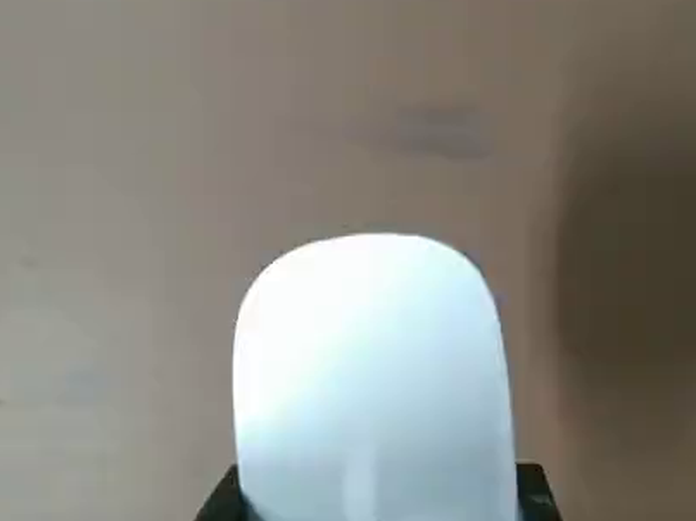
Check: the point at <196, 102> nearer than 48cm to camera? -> Yep
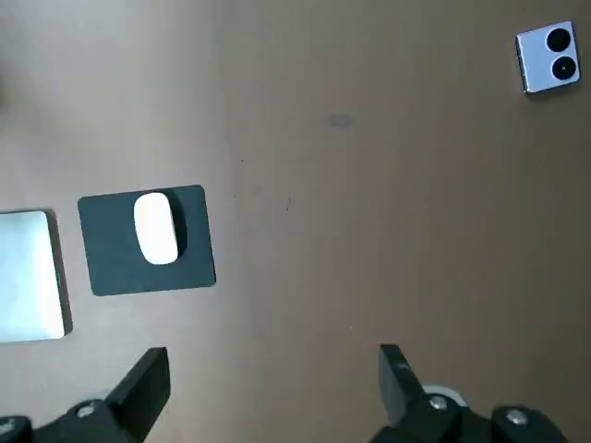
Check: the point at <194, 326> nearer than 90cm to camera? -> Yep
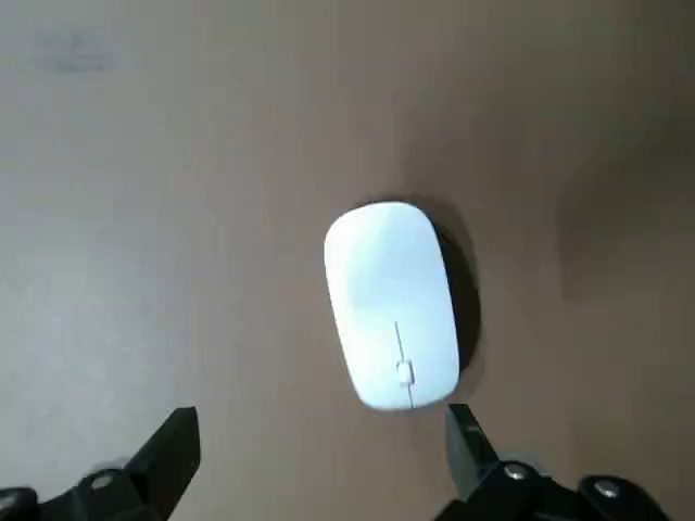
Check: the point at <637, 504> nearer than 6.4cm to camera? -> Nope
